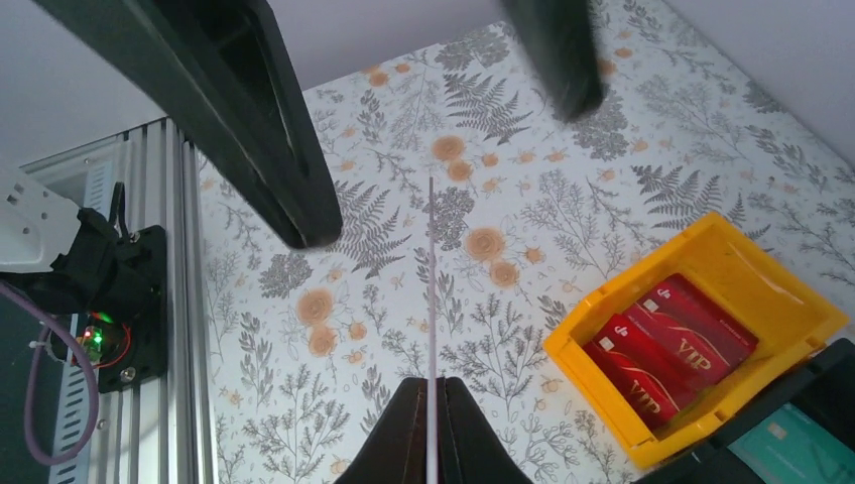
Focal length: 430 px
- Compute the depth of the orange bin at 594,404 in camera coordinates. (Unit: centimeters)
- The camera is 34.9 cm from the orange bin at 594,404.
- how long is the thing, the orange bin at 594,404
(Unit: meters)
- Around 0.183 m, longest side.
